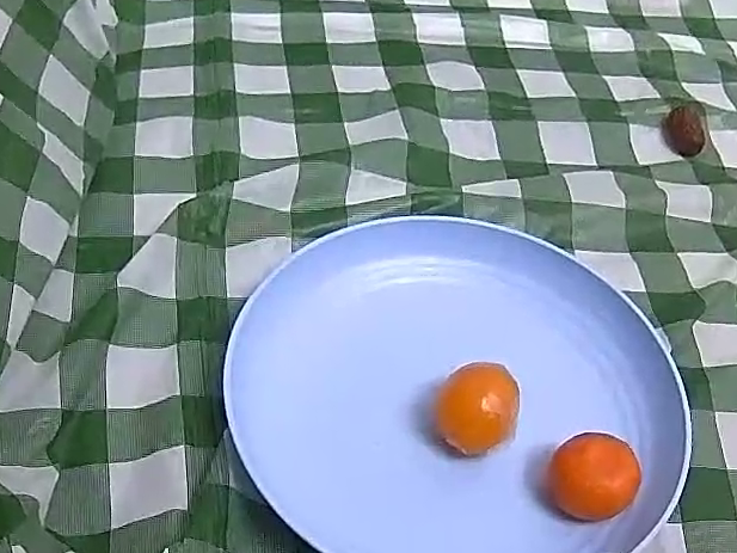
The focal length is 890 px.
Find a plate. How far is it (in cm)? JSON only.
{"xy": [324, 386], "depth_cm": 38.0}
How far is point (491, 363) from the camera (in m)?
0.37
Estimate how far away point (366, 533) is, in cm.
33.9
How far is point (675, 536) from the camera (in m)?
0.35
